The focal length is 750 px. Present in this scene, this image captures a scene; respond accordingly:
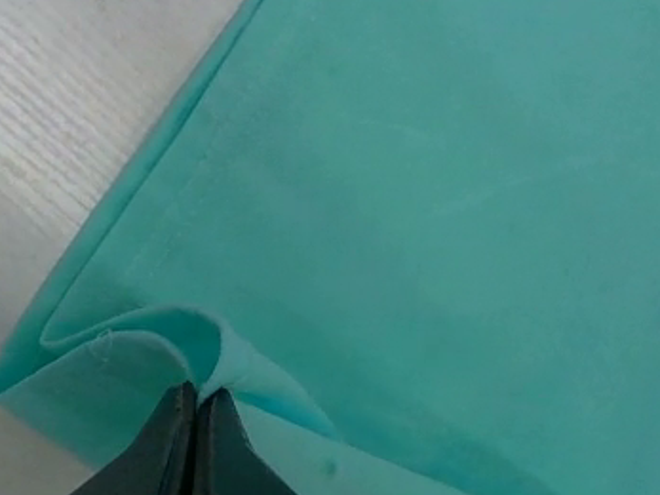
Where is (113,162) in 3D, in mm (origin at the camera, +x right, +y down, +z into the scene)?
(-57, -22, 193)

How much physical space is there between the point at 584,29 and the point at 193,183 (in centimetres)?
14.2

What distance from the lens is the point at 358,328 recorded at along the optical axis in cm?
23.2

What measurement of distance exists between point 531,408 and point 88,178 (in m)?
0.169

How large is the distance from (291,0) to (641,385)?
0.189 metres

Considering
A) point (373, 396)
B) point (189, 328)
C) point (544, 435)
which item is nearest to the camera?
point (189, 328)

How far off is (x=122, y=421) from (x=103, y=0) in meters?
0.110

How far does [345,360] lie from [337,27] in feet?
0.319

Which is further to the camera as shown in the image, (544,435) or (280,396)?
(544,435)

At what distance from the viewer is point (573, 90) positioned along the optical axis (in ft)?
0.855

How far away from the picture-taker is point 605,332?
0.278 meters

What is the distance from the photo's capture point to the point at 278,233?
216 mm

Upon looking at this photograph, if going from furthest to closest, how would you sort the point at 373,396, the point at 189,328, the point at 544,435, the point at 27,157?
the point at 544,435
the point at 373,396
the point at 189,328
the point at 27,157

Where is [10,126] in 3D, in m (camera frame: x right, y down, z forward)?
(-0.079, -0.030, 0.180)

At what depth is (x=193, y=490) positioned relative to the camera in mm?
94

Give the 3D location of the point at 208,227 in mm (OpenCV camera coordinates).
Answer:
(-34, -5, 206)

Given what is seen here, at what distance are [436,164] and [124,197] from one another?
0.097 metres

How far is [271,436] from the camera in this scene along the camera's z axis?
218 mm

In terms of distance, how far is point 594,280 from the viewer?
274mm

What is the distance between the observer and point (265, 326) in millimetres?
217

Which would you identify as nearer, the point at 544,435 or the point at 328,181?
the point at 328,181

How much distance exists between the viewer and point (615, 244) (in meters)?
0.276

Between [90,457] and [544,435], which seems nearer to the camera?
[90,457]
